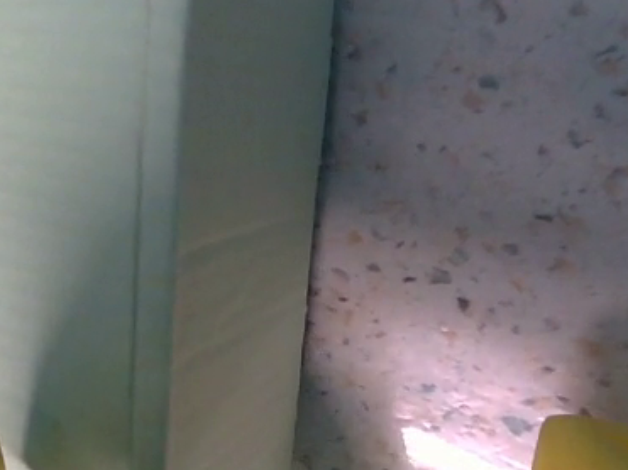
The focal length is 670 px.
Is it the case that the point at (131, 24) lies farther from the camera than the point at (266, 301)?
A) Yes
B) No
B
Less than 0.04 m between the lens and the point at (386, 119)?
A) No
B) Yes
A
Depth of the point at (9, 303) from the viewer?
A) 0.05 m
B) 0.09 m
B
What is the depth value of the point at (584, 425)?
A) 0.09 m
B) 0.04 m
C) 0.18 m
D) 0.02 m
A
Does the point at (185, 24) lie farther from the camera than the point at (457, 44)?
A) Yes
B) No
B
